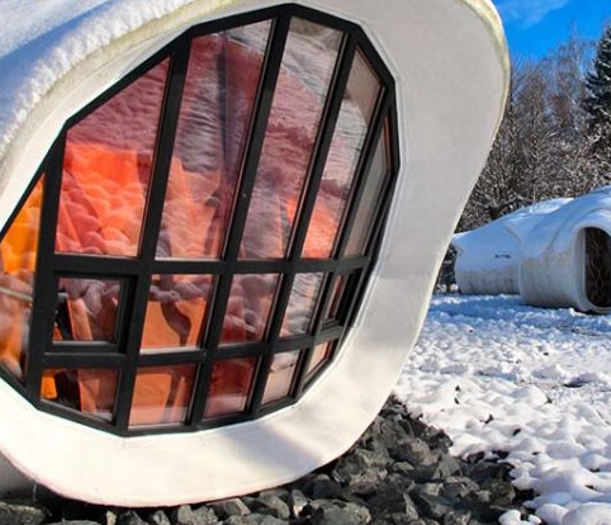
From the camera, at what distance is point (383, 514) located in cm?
211

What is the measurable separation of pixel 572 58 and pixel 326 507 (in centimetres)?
3602

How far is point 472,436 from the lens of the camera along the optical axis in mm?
2982

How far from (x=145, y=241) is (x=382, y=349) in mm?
1302

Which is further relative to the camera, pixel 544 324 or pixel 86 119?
pixel 544 324

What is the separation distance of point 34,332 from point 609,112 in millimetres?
30672

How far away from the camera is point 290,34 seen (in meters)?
2.07

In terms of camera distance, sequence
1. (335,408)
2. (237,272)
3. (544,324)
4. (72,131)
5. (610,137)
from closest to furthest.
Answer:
(72,131)
(237,272)
(335,408)
(544,324)
(610,137)

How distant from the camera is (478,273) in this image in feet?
47.4

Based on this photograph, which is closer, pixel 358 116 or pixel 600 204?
pixel 358 116

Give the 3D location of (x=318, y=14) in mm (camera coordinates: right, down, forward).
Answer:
(44, -819, 2100)

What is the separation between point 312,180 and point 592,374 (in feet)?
11.7

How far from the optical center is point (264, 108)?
2.08 metres

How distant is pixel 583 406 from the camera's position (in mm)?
3640

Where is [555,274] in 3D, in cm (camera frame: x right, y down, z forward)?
(410, 20, 1044)

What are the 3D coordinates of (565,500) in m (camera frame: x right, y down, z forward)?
(0.90, 0.82, 2.21)

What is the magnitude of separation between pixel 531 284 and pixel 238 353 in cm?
963

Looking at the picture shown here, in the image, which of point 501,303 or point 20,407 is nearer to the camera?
point 20,407

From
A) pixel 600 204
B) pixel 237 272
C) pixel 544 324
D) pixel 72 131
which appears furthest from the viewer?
pixel 600 204

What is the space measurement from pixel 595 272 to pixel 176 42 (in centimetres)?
1077

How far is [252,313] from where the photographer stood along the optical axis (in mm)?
2400

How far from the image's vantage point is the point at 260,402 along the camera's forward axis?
2517mm

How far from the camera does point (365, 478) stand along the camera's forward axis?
2.44 meters
